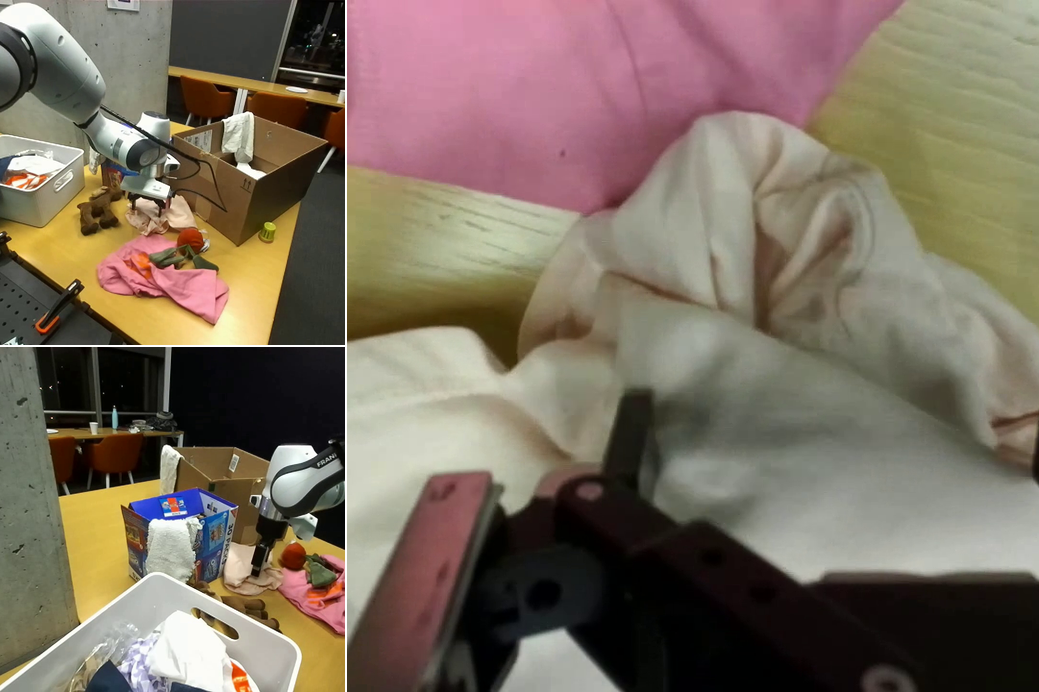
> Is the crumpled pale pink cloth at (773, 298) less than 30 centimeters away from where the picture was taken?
yes
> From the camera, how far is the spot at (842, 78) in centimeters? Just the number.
18.3
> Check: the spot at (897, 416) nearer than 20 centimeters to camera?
yes
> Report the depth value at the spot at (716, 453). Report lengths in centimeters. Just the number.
15.0
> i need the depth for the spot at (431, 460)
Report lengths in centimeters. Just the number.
17.9
